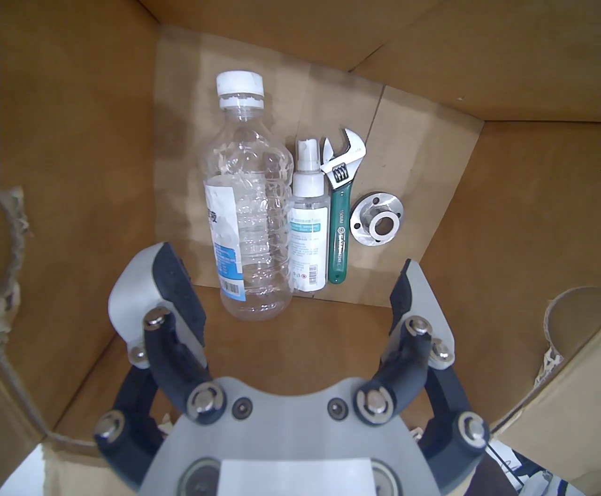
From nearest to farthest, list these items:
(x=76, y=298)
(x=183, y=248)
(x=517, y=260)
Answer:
(x=76, y=298) → (x=517, y=260) → (x=183, y=248)

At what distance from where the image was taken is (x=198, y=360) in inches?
3.04

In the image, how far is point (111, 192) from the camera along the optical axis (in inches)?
5.79

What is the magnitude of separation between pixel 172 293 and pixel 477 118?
0.29 metres

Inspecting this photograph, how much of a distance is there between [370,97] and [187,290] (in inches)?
8.18

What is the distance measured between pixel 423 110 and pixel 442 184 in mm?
76

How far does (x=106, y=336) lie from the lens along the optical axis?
6.52 inches

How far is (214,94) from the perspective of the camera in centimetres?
17.6

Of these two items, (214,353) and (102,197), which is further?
(214,353)

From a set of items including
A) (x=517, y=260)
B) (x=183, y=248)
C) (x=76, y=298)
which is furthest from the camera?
(x=183, y=248)

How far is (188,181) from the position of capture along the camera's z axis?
0.20m

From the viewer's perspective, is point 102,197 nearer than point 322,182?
Yes

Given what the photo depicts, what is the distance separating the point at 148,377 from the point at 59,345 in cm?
9.3

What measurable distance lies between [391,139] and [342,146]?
4.6 cm

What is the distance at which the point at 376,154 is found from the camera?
0.21 m

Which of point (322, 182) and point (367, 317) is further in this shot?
point (367, 317)

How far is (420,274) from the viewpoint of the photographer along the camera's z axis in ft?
0.36

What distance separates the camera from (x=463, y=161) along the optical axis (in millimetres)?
219

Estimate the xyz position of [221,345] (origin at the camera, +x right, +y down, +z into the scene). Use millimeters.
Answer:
(-64, 86, 201)

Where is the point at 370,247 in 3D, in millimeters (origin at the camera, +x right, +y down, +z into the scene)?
(88, -4, 251)

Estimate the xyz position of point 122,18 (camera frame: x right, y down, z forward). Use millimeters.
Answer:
(-101, -138, 117)

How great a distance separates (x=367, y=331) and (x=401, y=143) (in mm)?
198

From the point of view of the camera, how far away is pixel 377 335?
25.0 cm
